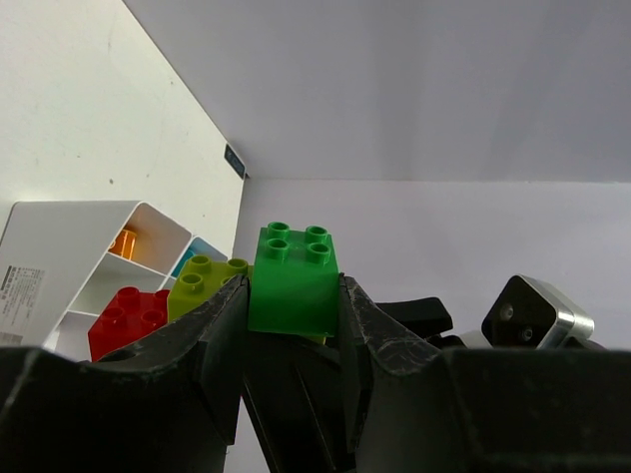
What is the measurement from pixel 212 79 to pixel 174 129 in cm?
9.9

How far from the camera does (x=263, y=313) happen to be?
137mm

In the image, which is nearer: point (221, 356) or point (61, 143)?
point (221, 356)

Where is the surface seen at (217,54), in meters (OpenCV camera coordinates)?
(-0.141, -0.262, 0.560)

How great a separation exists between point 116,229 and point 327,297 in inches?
9.79

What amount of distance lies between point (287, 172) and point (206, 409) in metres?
0.85

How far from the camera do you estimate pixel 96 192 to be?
45.2cm

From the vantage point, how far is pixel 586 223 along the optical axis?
2.621 ft

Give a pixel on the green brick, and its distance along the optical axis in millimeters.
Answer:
[296, 259], 151 millimeters

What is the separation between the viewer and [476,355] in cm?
3.4

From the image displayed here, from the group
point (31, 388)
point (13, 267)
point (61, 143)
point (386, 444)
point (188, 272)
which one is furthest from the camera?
point (61, 143)

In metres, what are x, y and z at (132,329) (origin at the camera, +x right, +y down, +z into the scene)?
(-0.076, 0.039, 0.160)

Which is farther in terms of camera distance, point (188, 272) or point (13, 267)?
point (13, 267)

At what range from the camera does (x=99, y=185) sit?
45.5 cm

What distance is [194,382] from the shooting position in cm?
7.4

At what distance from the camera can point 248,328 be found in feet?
0.44

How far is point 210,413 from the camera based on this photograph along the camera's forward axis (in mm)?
85

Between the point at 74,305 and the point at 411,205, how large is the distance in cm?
67.5
